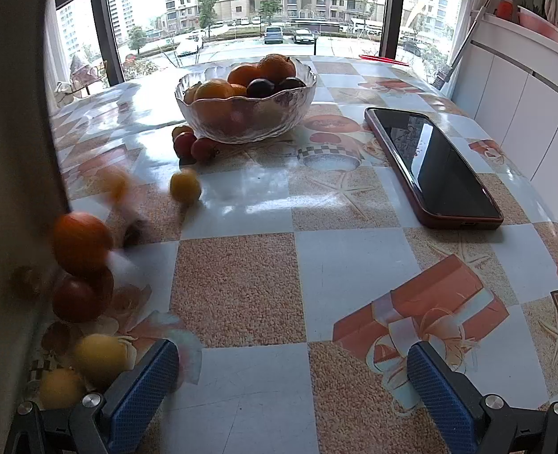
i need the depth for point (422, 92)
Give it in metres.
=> Somewhere near 0.33 metres.
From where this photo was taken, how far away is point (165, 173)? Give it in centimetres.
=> Close to 20 centimetres.
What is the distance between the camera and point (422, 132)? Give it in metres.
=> The depth is 0.22 metres.
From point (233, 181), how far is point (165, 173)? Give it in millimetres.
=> That's roughly 61 millimetres.
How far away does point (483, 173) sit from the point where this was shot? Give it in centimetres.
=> It's about 20 centimetres away.
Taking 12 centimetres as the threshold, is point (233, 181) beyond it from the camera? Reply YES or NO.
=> YES
